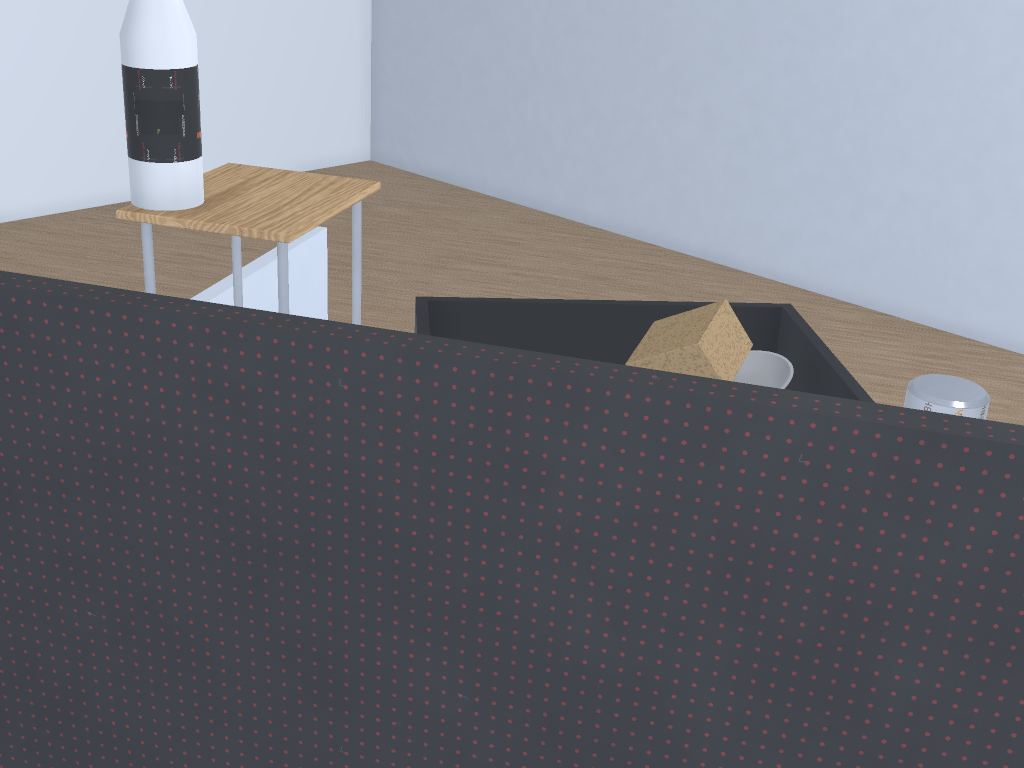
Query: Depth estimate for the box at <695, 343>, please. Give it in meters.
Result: 1.13
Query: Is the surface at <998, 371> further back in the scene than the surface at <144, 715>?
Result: yes
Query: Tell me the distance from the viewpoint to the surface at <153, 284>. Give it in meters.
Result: 1.08
